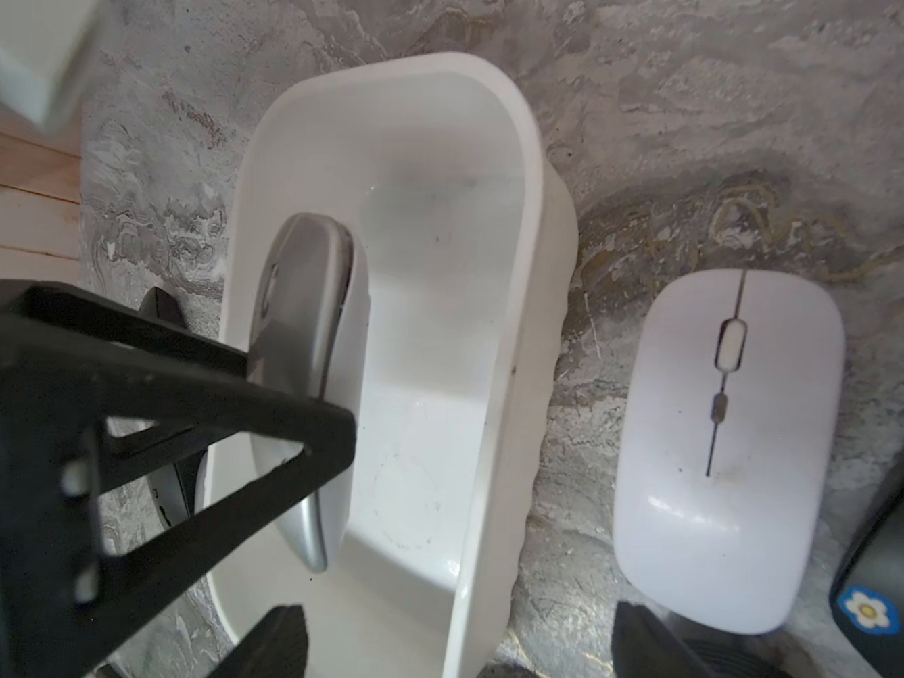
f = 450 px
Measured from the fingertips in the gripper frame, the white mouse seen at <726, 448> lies 80 millimetres right, 6 millimetres up and 52 millimetres forward.
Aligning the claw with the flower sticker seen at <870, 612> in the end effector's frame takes 113 millimetres right and 24 millimetres down.
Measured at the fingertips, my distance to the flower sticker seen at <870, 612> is 118 millimetres.
